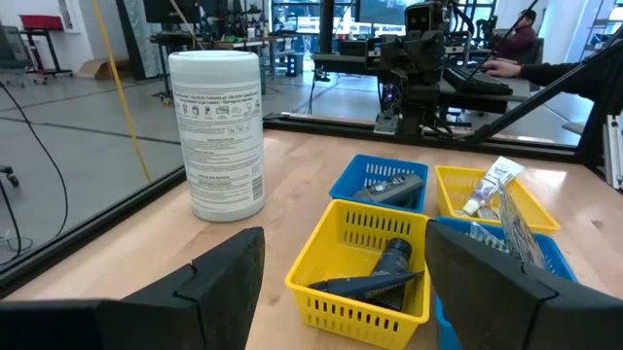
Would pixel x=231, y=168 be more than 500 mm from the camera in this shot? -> No.
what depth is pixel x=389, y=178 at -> About 50.4 cm.
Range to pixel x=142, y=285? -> About 32.1 cm.
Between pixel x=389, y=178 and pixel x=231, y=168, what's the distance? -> About 25.0 cm.
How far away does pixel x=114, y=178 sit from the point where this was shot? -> About 226.0 cm.
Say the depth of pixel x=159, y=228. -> About 41.0 cm.
